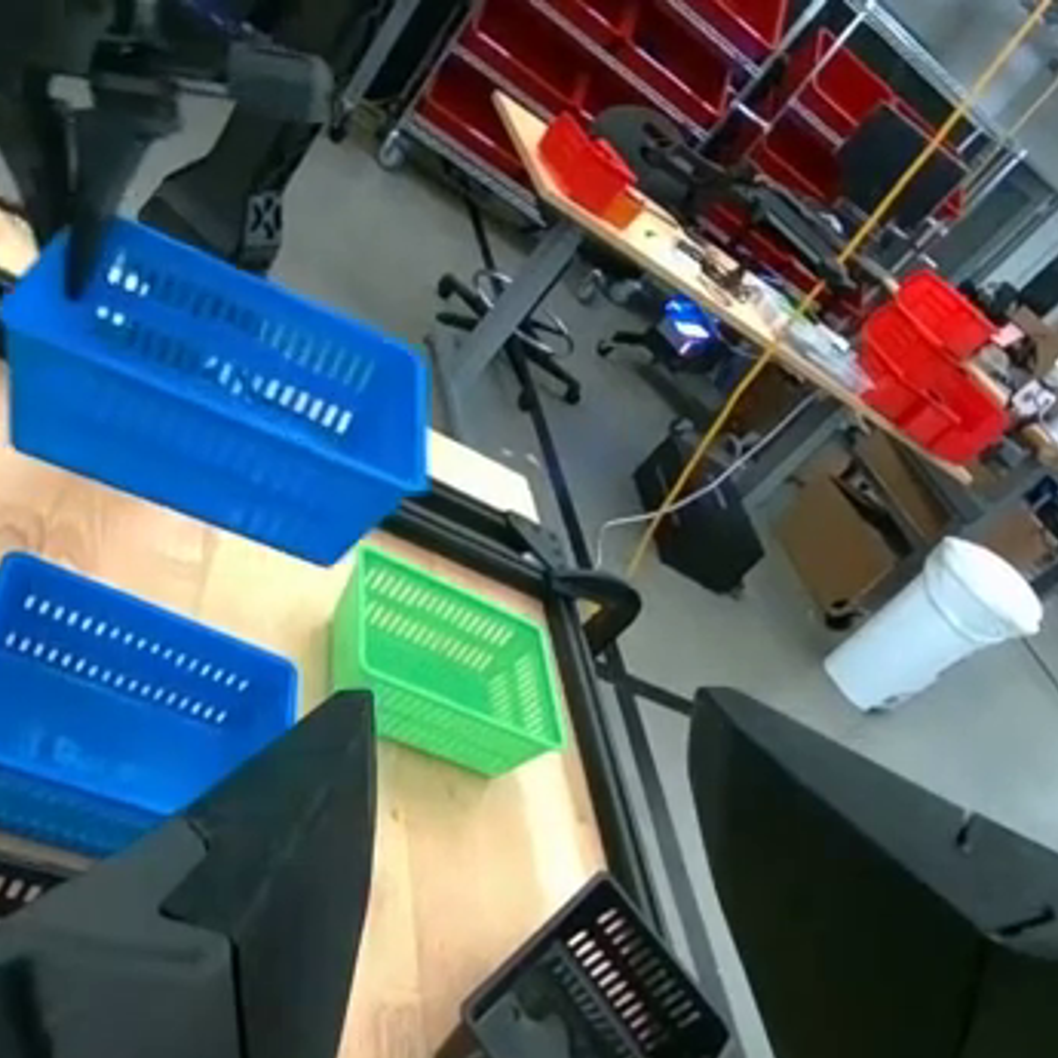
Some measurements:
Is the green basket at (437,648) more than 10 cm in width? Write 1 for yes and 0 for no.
1
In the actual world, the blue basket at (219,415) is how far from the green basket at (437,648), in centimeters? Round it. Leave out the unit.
38
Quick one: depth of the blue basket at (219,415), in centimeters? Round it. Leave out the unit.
31
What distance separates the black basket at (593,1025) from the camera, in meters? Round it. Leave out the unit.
0.53
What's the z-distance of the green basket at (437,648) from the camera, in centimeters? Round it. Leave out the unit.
67
